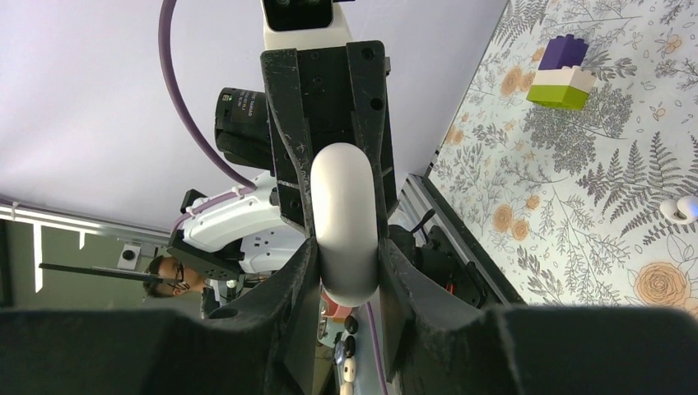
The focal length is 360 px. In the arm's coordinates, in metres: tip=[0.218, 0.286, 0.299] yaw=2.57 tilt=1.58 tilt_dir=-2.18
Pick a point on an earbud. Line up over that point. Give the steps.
Earbud: pixel (679, 210)
Where the gripper would land: right of the image
Offset right in the image ~ 0.002 m
Offset up in the image ~ 0.100 m
Image right, in the arm's axes = (cos(yaw), sin(yaw)) = (cos(2.57), sin(2.57)) = (-0.841, 0.541)
Image up, in the arm's axes = (-sin(yaw), cos(yaw)) = (-0.541, -0.841)
Move = offset right * image right + offset up * image up = 0.002 * (-0.841, 0.541) + 0.100 * (-0.541, -0.841) = (-0.056, -0.083) m
Target = tip + move = (0.218, 0.286) + (-0.056, -0.083) = (0.162, 0.203) m
Distance to move = sqrt((-0.056)**2 + (-0.083)**2) = 0.100 m
Lined up to begin with (within 0.02 m)? 0.100 >= 0.02, so no
